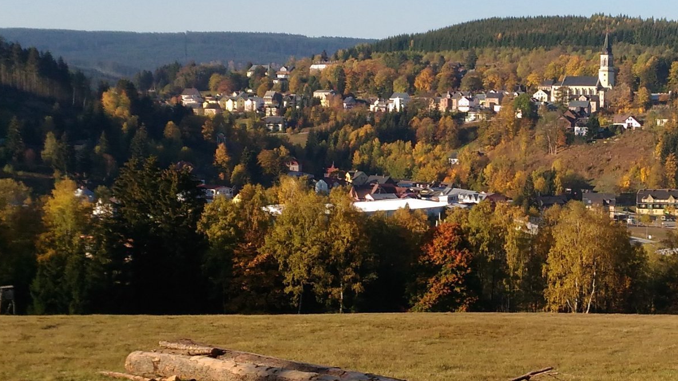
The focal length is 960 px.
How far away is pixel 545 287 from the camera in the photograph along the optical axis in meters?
73.8

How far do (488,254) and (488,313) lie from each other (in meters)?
28.4

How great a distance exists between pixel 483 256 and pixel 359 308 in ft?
38.1

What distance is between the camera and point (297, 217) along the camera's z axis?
68912mm

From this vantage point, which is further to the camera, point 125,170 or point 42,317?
point 125,170

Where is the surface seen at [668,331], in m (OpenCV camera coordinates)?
(13.61, 5.88, 38.19)

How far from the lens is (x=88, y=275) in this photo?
5830cm

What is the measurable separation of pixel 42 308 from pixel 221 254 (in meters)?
13.4

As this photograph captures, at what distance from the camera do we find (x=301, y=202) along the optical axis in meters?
70.2

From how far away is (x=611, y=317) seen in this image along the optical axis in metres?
47.0

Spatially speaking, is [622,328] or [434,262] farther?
[434,262]

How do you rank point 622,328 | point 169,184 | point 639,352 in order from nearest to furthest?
point 639,352
point 622,328
point 169,184

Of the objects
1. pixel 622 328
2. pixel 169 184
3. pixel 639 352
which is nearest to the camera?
pixel 639 352

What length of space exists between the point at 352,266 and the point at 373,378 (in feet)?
158

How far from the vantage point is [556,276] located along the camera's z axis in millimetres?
72222

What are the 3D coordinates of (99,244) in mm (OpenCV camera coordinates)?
(-13797, 3245, 59998)

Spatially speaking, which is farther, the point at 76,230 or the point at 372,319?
the point at 76,230

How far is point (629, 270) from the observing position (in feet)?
239

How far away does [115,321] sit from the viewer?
39333 millimetres

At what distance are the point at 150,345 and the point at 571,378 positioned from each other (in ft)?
41.9

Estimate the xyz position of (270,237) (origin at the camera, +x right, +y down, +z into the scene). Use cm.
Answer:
(-451, 331, 6837)

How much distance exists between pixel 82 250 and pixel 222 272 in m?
10.2

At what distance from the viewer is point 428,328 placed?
39.0 metres
